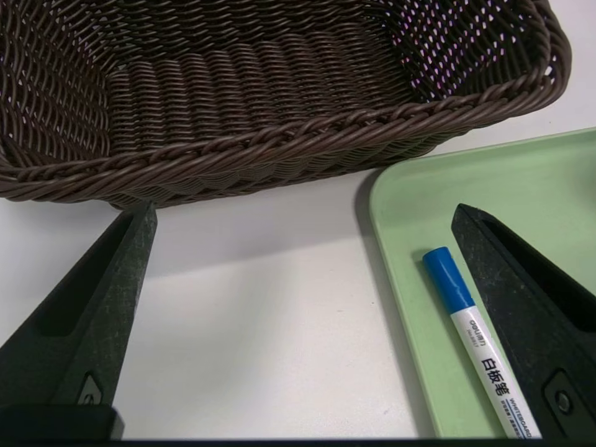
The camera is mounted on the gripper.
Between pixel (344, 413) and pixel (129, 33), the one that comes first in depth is pixel (344, 413).
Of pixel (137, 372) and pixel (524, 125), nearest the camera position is pixel (137, 372).
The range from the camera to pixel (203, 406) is 22cm.
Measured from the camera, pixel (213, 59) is 32cm away.
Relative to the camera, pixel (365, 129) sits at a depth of 18cm.
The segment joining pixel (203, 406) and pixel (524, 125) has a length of 30cm.
